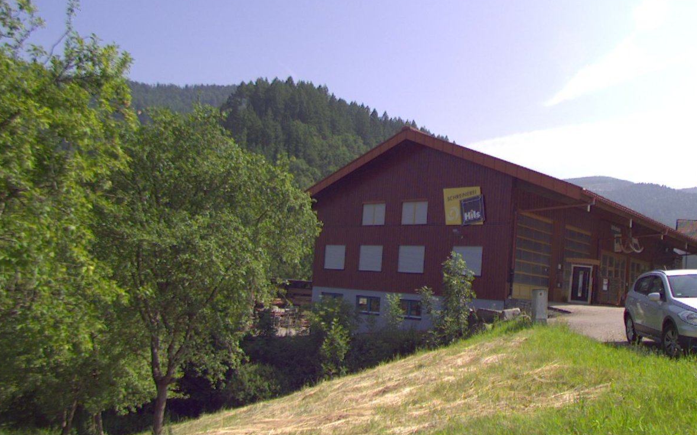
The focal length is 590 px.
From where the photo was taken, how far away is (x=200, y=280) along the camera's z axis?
12511 mm

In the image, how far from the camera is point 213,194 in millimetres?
13508

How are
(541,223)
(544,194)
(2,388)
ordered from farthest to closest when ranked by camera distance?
(541,223), (544,194), (2,388)

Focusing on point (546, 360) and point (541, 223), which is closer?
point (546, 360)

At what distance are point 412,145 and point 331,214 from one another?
24.0ft

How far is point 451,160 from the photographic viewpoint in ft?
105

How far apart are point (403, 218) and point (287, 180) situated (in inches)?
817

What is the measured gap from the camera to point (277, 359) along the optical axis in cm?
2812

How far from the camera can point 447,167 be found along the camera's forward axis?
32.2 meters

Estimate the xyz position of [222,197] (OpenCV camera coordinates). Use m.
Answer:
(-2.63, -0.39, 12.52)

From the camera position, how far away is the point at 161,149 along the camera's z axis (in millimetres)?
12747

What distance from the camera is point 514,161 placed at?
28536mm

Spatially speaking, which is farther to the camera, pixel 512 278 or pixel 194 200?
pixel 512 278

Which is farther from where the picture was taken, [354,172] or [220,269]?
[354,172]

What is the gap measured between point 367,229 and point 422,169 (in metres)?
5.12

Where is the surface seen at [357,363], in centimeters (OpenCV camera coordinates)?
(40, 636, 2623)

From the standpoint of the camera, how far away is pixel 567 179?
85.8ft

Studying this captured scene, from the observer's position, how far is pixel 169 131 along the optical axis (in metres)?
12.1

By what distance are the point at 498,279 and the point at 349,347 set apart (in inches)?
327

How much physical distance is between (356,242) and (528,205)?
10.9 meters

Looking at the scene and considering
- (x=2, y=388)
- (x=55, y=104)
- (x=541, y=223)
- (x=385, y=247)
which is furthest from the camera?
(x=385, y=247)

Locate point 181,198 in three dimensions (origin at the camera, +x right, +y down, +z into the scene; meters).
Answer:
(-3.31, -0.35, 11.96)

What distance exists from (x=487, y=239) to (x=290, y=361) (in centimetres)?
1159
